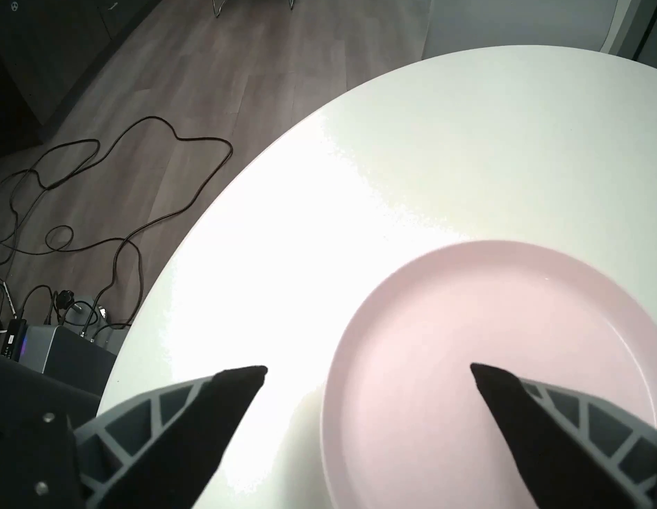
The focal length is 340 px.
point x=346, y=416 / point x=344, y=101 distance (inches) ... 10.1
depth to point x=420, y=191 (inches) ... 9.2
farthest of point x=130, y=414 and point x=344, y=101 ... point x=344, y=101
